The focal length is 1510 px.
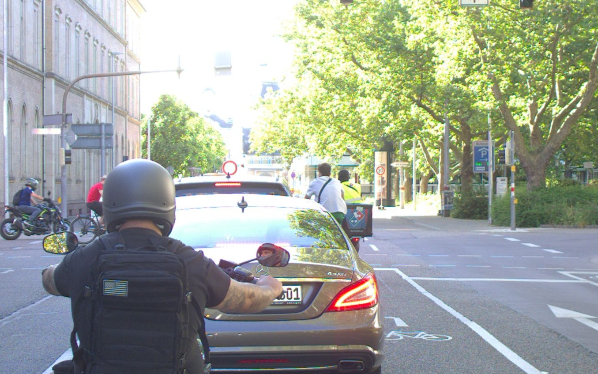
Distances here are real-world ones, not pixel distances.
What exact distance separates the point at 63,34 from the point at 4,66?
11.6 meters

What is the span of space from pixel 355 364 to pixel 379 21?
66314mm

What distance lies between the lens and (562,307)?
19169 millimetres

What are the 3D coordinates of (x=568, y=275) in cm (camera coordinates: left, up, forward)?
(-469, -154, 2634)

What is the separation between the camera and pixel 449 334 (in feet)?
50.9

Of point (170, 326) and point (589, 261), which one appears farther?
point (589, 261)

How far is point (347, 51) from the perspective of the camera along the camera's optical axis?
7645 cm

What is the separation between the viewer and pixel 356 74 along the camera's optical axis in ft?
254

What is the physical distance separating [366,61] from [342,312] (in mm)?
67968

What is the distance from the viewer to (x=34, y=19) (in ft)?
181

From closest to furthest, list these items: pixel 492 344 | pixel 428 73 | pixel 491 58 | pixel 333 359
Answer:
pixel 333 359 < pixel 492 344 < pixel 491 58 < pixel 428 73

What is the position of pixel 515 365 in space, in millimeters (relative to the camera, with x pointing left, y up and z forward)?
(-1856, -1514, 12944)

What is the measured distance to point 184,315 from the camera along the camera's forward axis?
4824mm

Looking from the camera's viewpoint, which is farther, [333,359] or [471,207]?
[471,207]

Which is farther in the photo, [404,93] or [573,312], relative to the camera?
[404,93]

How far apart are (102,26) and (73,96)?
10.4m

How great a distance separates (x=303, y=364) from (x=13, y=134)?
42.6 metres

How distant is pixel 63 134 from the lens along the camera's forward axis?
6066 cm

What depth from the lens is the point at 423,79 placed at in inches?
2858

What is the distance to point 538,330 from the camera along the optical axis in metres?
16.1

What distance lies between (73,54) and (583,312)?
47.2 metres

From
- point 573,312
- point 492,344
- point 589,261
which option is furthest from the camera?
point 589,261

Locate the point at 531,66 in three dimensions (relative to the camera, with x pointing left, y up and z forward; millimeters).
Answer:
(-8898, 4555, 58036)
